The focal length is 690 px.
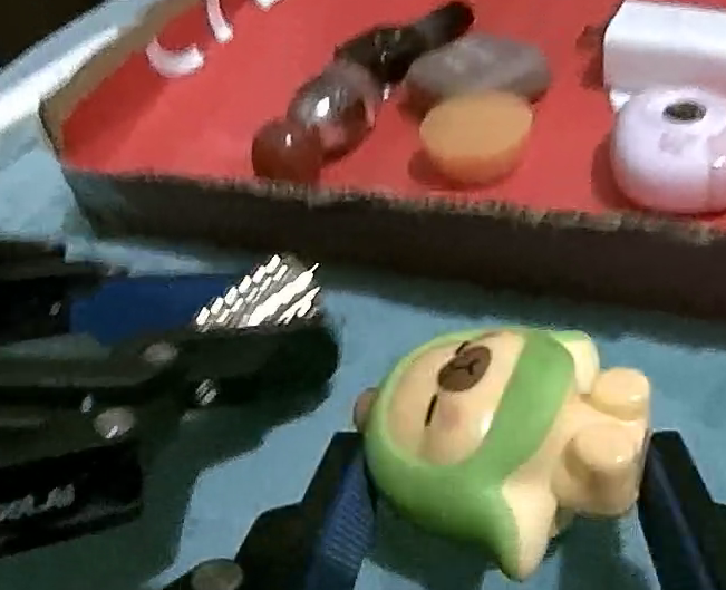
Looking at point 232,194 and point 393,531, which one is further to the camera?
point 232,194

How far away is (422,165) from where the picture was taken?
0.244m

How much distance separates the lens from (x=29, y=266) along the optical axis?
0.166 m

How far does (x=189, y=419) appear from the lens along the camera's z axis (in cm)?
19.1

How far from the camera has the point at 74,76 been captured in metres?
0.250

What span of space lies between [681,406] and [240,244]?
153 millimetres

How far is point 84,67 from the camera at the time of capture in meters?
0.254

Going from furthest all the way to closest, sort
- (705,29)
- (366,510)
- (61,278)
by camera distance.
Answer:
(705,29) → (61,278) → (366,510)

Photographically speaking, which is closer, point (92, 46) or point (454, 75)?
point (454, 75)

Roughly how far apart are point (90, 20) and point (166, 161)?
0.437m

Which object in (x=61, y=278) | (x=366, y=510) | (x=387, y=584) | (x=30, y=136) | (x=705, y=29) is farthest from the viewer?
(x=30, y=136)

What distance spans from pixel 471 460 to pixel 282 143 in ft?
0.558

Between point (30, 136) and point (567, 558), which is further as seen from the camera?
point (30, 136)

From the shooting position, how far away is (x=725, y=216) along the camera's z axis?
0.602ft

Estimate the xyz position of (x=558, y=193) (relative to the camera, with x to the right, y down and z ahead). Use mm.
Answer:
(62, -33, 212)

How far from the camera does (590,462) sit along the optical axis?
93 mm

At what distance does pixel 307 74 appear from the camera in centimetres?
31.9

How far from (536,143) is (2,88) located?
1.629 feet

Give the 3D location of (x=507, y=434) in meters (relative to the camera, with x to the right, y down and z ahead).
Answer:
(0.021, 0.021, 0.097)

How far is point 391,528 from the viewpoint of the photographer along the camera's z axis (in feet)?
0.492

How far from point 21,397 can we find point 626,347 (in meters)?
0.139

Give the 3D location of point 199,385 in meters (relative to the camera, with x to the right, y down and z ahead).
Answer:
(-0.035, 0.019, 0.139)

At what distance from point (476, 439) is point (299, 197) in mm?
103
